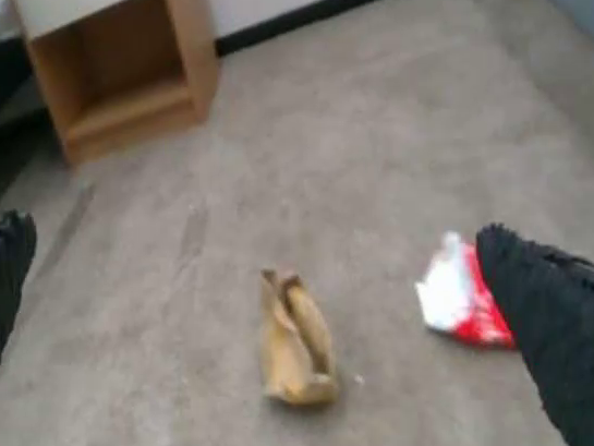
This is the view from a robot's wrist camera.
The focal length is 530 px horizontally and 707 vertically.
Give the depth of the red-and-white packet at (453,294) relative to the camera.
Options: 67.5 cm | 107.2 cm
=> 67.5 cm
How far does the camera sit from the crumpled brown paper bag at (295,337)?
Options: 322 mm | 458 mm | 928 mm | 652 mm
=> 652 mm
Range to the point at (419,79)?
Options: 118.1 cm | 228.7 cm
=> 118.1 cm
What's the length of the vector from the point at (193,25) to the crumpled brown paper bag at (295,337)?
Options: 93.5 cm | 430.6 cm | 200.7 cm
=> 93.5 cm
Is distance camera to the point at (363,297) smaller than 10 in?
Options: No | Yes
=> No
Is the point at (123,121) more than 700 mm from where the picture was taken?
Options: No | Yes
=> Yes
